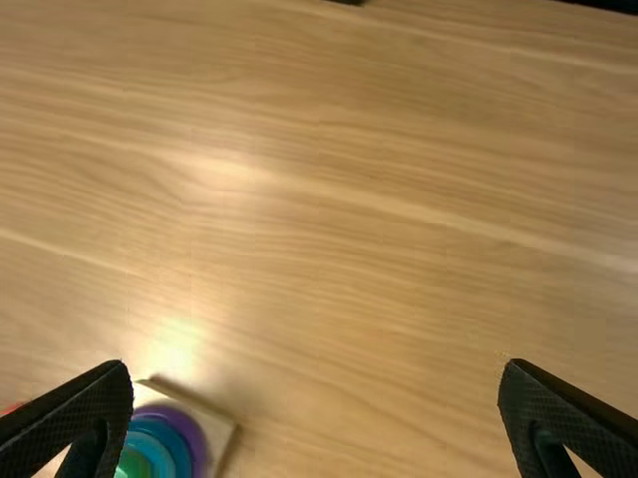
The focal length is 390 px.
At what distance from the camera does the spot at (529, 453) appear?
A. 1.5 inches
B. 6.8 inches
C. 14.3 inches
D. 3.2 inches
D
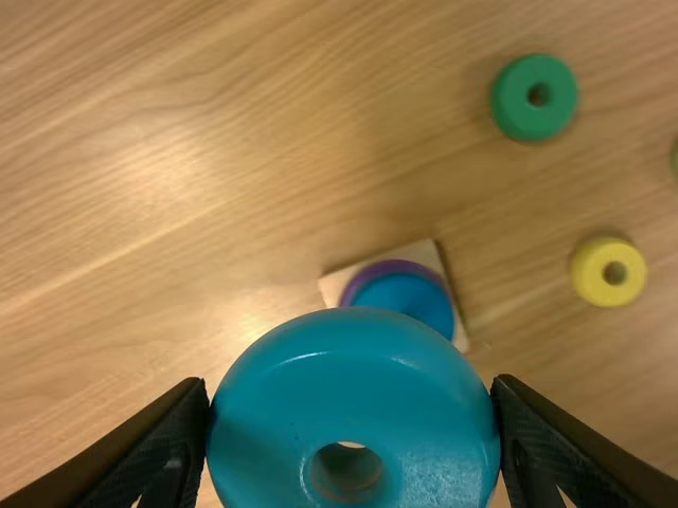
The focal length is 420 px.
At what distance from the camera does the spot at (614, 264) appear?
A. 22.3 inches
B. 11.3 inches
B
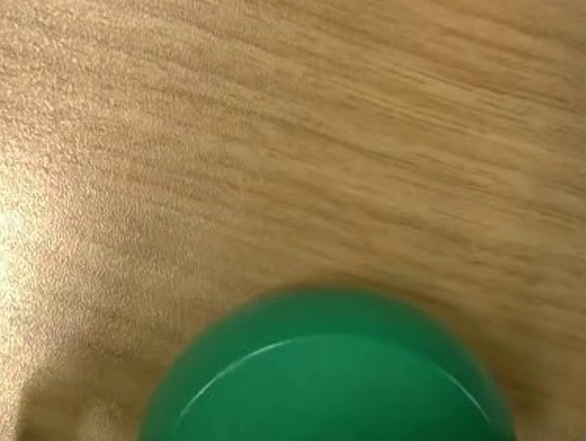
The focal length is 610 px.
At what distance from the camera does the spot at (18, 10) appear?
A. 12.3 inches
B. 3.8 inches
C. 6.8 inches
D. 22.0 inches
B
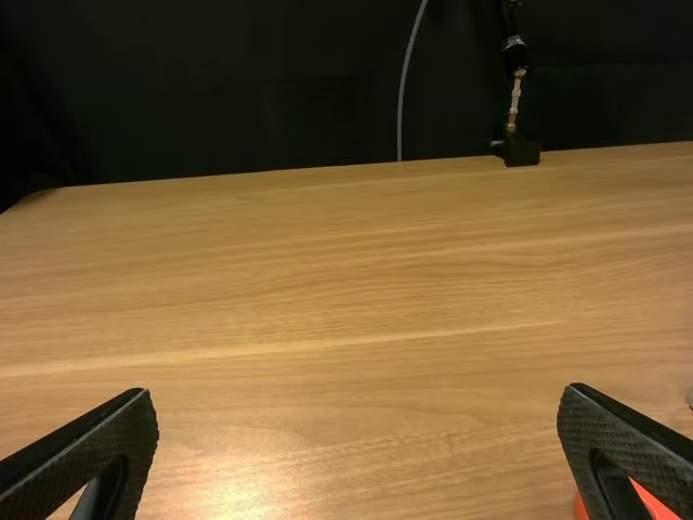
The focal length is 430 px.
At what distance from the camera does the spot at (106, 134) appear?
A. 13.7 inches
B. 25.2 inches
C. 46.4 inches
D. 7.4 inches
B
